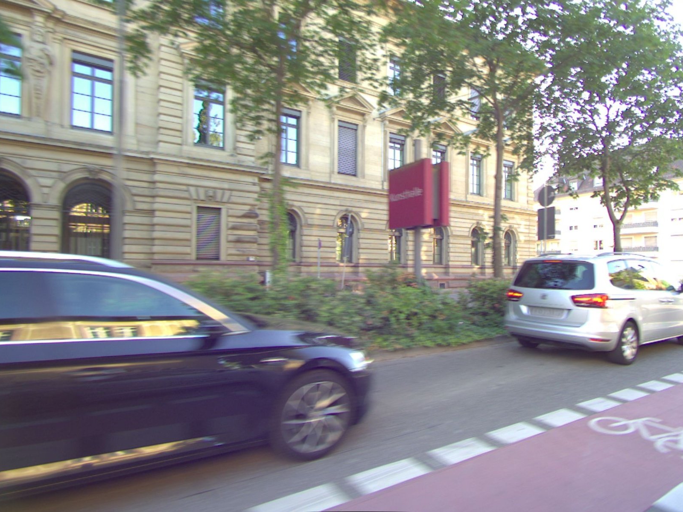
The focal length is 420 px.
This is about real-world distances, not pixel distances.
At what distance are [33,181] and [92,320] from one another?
1470 centimetres

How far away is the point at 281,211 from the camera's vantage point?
312 inches

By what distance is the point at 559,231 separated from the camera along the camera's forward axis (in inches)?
2220

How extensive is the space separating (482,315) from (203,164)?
13.2 metres

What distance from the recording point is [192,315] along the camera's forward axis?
3018 mm

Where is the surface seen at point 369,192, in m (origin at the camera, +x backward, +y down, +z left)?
(-23.22, -3.40, -1.55)

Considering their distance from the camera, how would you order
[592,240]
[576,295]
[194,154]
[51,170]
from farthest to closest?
[592,240]
[194,154]
[51,170]
[576,295]

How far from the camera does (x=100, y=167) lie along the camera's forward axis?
1606 centimetres

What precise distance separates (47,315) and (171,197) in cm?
1573

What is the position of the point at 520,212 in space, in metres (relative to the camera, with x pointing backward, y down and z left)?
(-30.52, -3.13, -13.24)

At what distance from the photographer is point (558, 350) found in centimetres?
724

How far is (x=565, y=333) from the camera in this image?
6245 mm

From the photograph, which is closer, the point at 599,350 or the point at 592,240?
the point at 599,350

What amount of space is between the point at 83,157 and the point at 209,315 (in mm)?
15886

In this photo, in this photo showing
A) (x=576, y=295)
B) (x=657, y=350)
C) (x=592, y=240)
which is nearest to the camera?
(x=576, y=295)

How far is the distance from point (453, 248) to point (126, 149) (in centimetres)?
1888

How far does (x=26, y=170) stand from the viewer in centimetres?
1493

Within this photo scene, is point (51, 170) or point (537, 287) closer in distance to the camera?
point (537, 287)

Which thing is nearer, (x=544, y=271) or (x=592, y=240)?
(x=544, y=271)

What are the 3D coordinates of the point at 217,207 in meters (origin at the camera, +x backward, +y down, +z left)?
(-18.22, -1.99, 5.27)

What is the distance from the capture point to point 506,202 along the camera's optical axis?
29694 millimetres

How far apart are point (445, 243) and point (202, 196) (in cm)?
1539

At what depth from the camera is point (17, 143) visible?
14.8 metres
